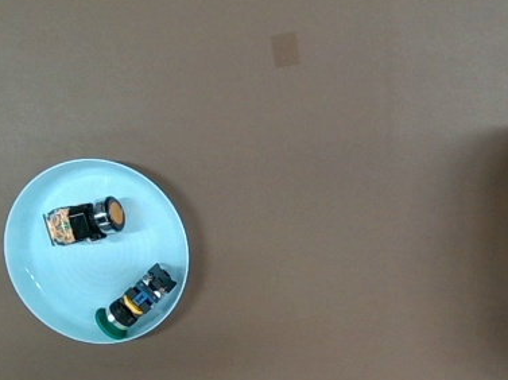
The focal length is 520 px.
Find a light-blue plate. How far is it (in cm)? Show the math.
Position in the image: (65, 283)
Edges: (4, 251), (187, 251)
Apparent size = 187 - 4 = 183 px
Real size ~ 18.5 cm
Distance = focal length * real size / apparent size = 520 * 18.5 / 183 = 52.6 cm
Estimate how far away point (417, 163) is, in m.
0.497
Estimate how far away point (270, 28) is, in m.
0.482
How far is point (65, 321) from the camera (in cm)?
53.8
